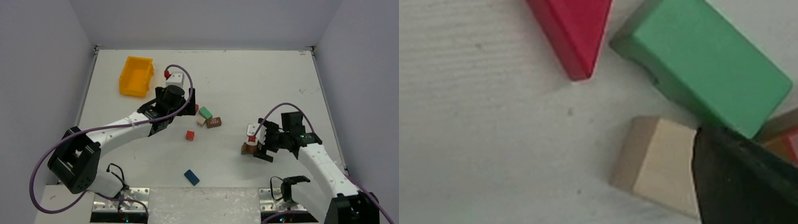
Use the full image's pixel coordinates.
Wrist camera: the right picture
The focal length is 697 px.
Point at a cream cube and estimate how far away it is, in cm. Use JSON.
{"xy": [656, 161], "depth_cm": 24.9}
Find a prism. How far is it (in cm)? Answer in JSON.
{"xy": [561, 1], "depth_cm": 25.0}
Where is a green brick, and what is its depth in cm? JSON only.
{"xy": [700, 57], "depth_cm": 25.6}
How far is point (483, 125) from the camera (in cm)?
27.2
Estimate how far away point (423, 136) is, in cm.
26.8
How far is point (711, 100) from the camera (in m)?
0.256
